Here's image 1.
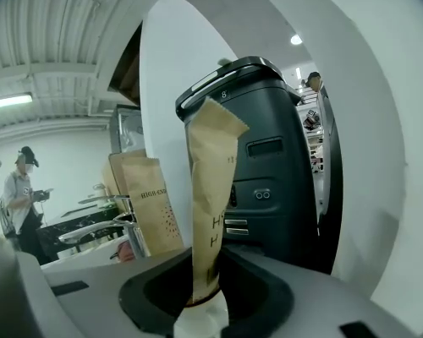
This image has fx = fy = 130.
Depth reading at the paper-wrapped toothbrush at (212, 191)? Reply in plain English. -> The paper-wrapped toothbrush at (212, 191) sits 3.1in from the camera.
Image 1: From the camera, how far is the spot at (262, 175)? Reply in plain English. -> The distance from the camera to the spot at (262, 175) is 16.4in.
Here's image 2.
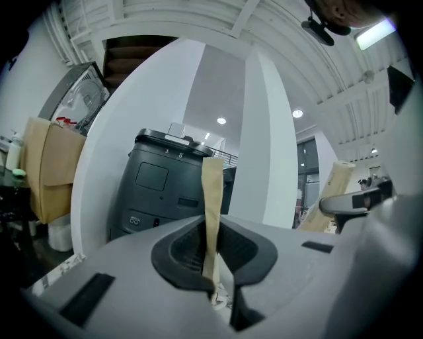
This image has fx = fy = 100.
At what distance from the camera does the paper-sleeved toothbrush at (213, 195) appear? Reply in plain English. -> In camera coordinates, the paper-sleeved toothbrush at (213, 195) has a depth of 3.7in.
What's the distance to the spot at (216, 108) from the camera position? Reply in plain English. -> From where the picture was taken, the spot at (216, 108) is about 171.0in away.
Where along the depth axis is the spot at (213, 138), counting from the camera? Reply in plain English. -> The range from the camera to the spot at (213, 138) is 249.4in.
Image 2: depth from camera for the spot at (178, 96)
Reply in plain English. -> The range from the camera to the spot at (178, 96) is 58.2in.
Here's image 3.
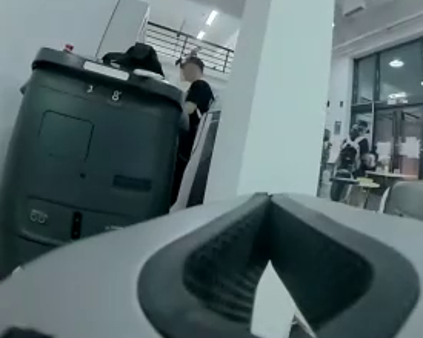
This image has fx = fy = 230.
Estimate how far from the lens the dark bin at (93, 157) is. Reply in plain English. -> By my estimate, the dark bin at (93, 157) is 27.1in from the camera.
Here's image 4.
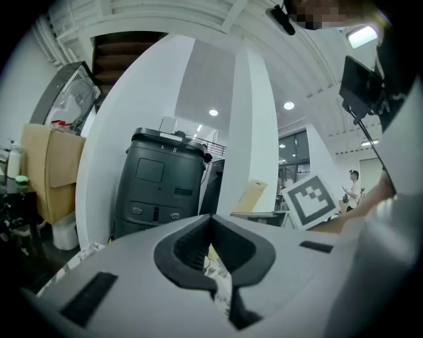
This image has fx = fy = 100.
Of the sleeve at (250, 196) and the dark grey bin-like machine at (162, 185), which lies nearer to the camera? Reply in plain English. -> Between the dark grey bin-like machine at (162, 185) and the sleeve at (250, 196), the nearer to the camera turns out to be the sleeve.
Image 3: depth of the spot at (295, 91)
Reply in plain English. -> Measured from the camera, the spot at (295, 91) is 19.1in away.
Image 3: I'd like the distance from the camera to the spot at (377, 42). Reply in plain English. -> The camera's distance to the spot at (377, 42) comes out to 170.5in.
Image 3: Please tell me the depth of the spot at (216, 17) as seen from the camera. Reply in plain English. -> From where the picture was taken, the spot at (216, 17) is about 211.0in away.
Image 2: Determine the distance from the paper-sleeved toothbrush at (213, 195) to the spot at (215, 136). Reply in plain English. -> The straight-line distance between the paper-sleeved toothbrush at (213, 195) and the spot at (215, 136) is 256.1in.
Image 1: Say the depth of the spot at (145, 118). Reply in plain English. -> In camera coordinates, the spot at (145, 118) has a depth of 27.5in.
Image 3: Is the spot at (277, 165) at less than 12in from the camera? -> No
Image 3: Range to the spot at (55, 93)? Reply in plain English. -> The camera is separated from the spot at (55, 93) by 24.8in.
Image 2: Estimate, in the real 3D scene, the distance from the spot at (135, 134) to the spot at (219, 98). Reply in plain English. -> As the crow flies, the spot at (135, 134) to the spot at (219, 98) is 167.9in.
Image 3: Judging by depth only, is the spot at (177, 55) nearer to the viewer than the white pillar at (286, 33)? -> No
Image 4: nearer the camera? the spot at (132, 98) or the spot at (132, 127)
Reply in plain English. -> Of the spot at (132, 98) and the spot at (132, 127), the one in front from the camera's view is the spot at (132, 98).
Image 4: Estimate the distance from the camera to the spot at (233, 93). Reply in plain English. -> Looking through the camera, the spot at (233, 93) is about 27.4in away.
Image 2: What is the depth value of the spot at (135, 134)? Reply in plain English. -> In camera coordinates, the spot at (135, 134) has a depth of 26.6in.
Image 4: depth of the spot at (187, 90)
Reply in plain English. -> The spot at (187, 90) sits 145.4in from the camera.
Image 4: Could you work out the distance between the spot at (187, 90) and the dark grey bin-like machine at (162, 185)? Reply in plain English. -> A string stretched from the spot at (187, 90) to the dark grey bin-like machine at (162, 185) would measure 188.8in.
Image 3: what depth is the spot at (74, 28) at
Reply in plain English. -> The distance from the camera to the spot at (74, 28) is 42.4in.
